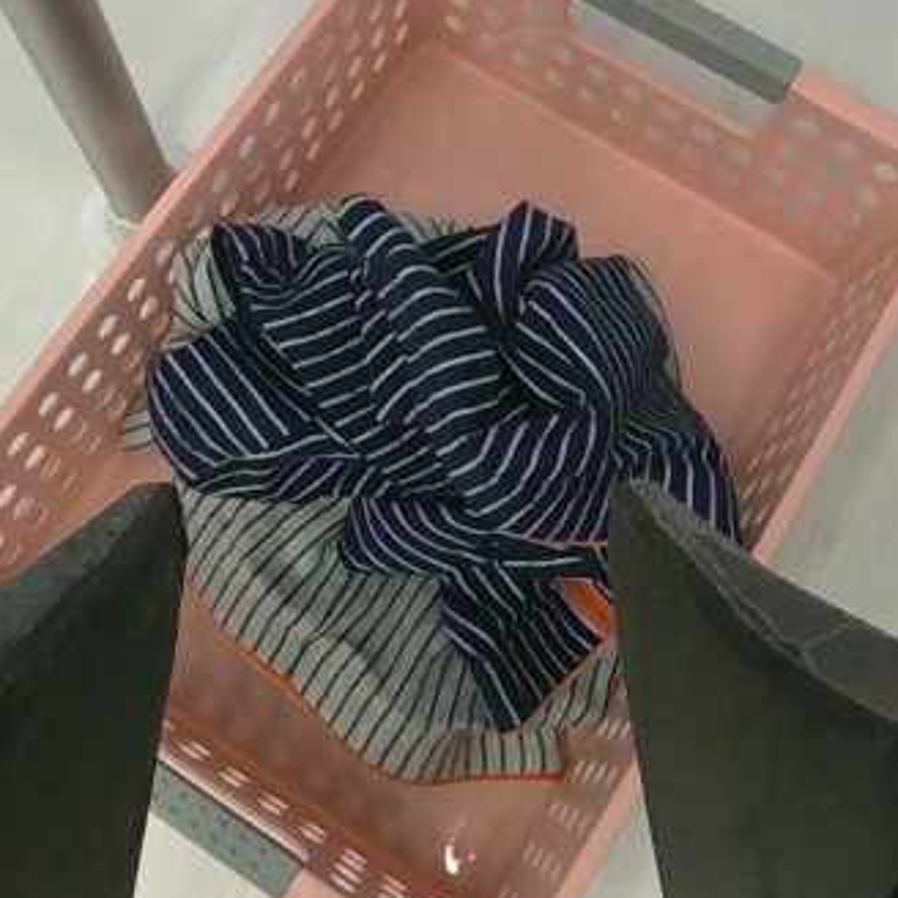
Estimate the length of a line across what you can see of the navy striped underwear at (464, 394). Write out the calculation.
True size ~ 12.2 cm
Opposite edges: (338, 559), (576, 249)
Size in pixels = sqrt((576 - 338)**2 + (559 - 249)**2) = 391 px
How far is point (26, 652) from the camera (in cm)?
8.9
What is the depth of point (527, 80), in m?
0.456
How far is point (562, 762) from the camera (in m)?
0.389
